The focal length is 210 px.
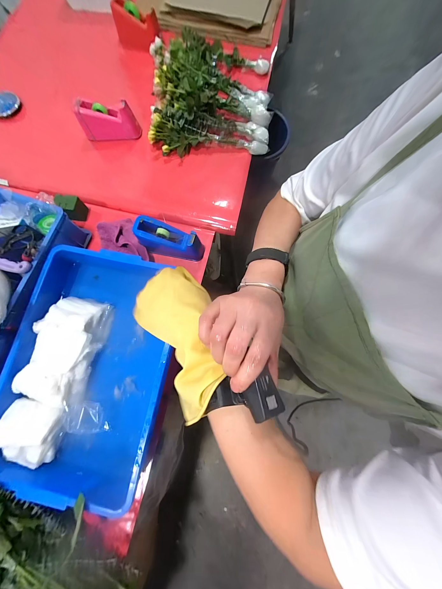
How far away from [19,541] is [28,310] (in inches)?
20.51

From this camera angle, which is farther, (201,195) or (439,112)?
(201,195)

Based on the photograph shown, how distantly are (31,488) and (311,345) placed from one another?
2.264ft

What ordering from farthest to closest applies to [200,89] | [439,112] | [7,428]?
1. [200,89]
2. [7,428]
3. [439,112]

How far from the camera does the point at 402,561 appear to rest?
154 millimetres

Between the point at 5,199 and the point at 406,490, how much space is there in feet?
3.31

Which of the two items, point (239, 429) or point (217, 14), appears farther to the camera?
point (217, 14)

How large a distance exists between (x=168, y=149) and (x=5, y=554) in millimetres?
1157

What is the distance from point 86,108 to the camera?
0.74m

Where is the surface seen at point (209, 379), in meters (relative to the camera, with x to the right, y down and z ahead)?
(-0.013, 0.097, 0.240)

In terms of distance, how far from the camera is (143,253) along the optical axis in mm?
673

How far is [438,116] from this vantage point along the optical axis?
172mm

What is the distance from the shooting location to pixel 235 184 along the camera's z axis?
77.2cm

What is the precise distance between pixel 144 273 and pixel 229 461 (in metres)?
0.55

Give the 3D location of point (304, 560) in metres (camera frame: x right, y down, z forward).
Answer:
(0.074, 0.237, 0.188)

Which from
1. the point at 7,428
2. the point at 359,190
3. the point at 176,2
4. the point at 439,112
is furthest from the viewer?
the point at 176,2

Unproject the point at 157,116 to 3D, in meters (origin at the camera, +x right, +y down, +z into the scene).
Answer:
(-0.223, -0.624, 0.740)

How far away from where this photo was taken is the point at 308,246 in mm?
297

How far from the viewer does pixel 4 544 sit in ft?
1.45

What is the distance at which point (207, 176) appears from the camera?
78.5cm

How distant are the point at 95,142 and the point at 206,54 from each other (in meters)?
0.55

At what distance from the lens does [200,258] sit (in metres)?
0.69

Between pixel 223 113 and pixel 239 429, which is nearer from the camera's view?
pixel 239 429
